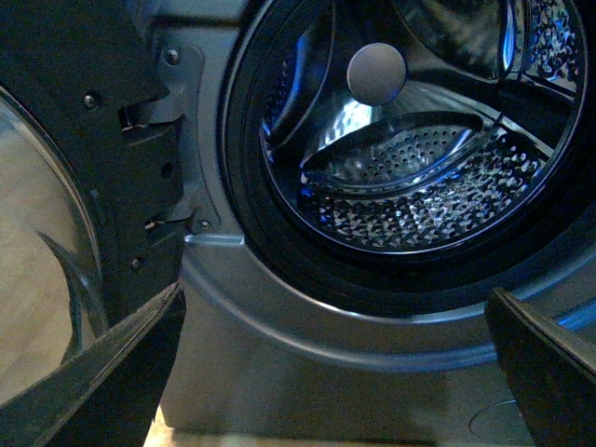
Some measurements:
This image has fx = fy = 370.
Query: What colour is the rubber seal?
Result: The rubber seal is black.
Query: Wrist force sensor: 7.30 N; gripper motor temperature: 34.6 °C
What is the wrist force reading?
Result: The wrist force sensor reads 7.30 N.
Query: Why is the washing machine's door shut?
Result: The door isn't shut; it's swung open to the left.
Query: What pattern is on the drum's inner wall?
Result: Many small round holes
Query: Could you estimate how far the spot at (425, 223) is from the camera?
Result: 634 mm
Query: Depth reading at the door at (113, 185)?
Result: 242 mm
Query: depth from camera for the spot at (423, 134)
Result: 751 mm
